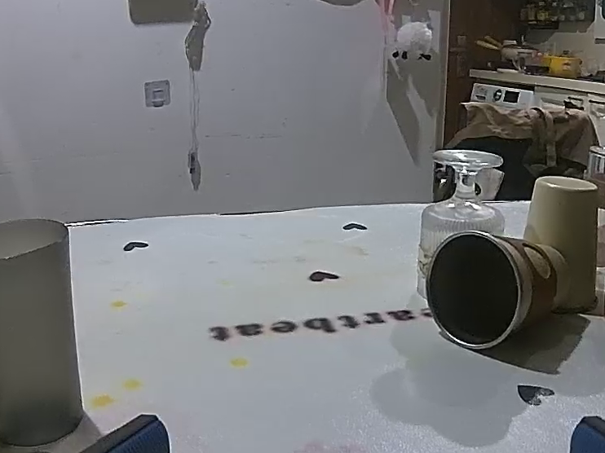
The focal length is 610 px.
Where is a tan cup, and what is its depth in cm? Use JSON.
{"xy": [491, 286], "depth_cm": 44.7}
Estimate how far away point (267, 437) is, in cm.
32.7
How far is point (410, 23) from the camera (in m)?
1.32
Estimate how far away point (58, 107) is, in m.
1.17
